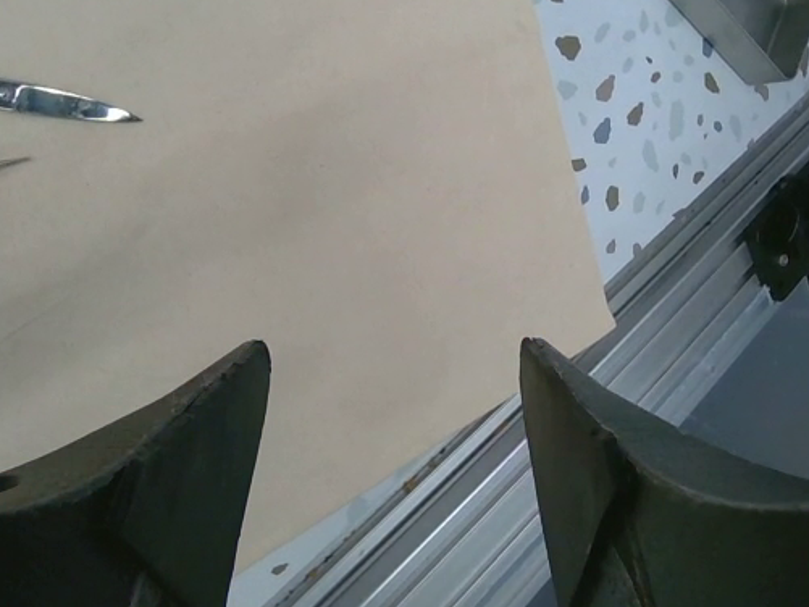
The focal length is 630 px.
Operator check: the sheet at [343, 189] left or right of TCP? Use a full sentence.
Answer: The side of the gripper that the sheet at [343, 189] is on is the left.
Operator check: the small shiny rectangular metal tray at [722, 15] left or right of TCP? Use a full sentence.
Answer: The side of the gripper that the small shiny rectangular metal tray at [722, 15] is on is the right.
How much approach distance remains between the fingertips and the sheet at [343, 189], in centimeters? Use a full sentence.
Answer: Moving straight along its axis, the tool tip reaches the level of the sheet at [343, 189] after 13.8 cm.
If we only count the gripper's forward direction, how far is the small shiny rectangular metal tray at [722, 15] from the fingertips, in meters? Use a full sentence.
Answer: The axial distance from the jaws to the small shiny rectangular metal tray at [722, 15] is 0.303 m.
